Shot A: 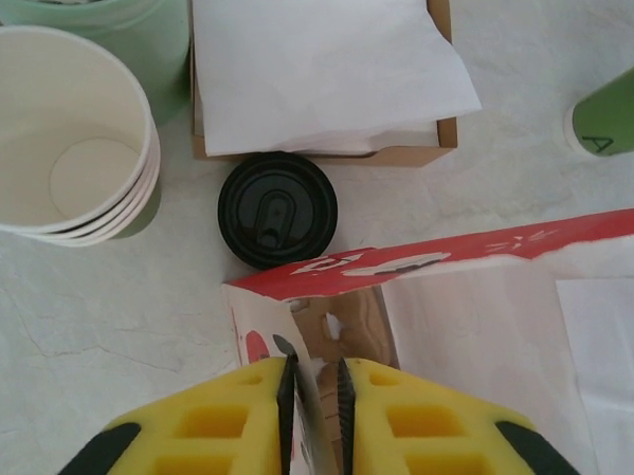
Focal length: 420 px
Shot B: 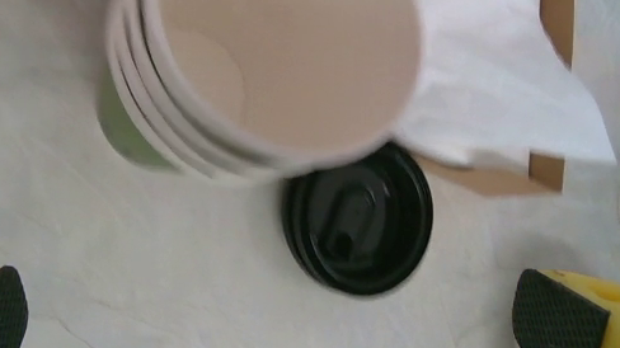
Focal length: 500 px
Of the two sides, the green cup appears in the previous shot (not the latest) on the right.
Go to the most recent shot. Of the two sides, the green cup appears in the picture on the left.
